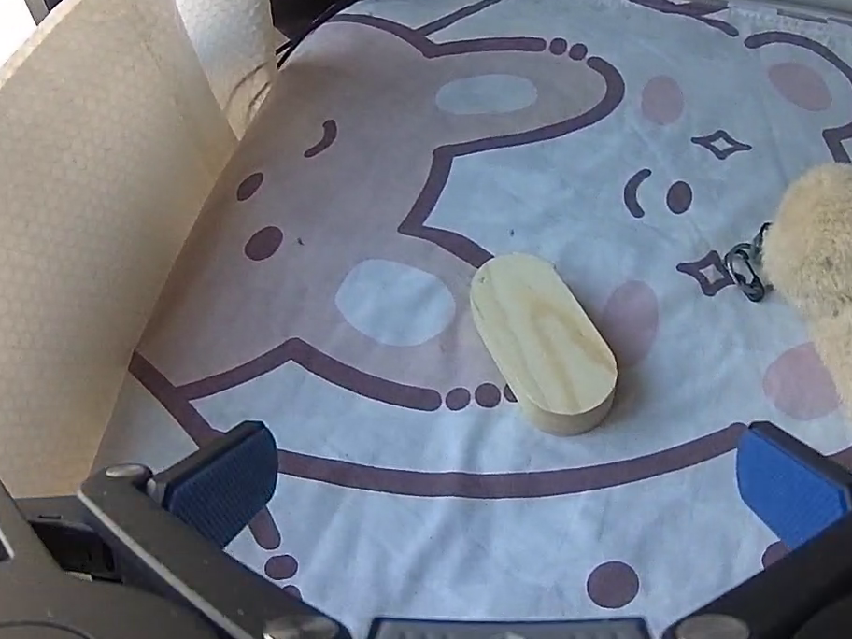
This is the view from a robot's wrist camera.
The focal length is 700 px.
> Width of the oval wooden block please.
about 47 mm
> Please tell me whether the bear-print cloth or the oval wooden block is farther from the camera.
the bear-print cloth
